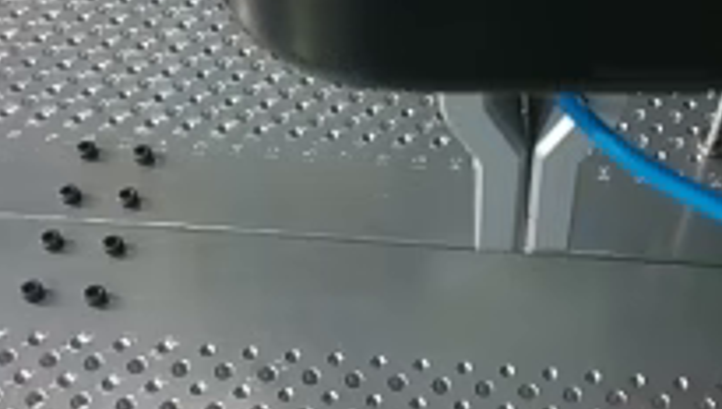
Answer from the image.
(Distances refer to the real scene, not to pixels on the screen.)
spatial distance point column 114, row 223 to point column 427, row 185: 0.161m.
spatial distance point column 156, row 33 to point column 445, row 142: 0.191m.
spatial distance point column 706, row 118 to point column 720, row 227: 0.078m.
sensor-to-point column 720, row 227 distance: 0.540m.
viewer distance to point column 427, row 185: 0.565m.
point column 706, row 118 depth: 0.589m.
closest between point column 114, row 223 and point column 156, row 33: Point column 114, row 223.
